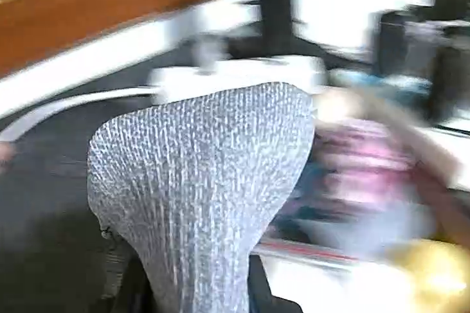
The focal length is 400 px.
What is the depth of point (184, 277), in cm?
8.8
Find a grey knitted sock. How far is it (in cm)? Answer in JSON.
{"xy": [190, 178], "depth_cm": 9.9}
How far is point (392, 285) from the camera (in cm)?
18.8
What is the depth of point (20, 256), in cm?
32.7
